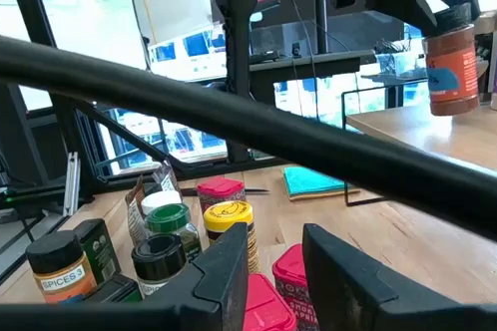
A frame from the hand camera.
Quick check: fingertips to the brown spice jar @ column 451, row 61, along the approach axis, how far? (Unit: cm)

24.1 cm

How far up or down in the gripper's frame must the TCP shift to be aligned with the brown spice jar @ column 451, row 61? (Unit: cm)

5.6 cm up

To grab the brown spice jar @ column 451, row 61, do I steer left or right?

right

